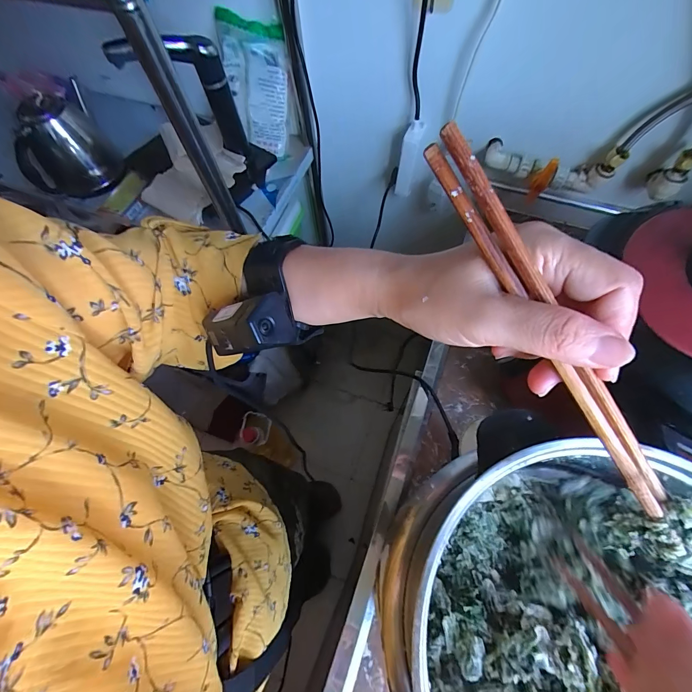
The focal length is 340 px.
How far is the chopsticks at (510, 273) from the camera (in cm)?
15.0
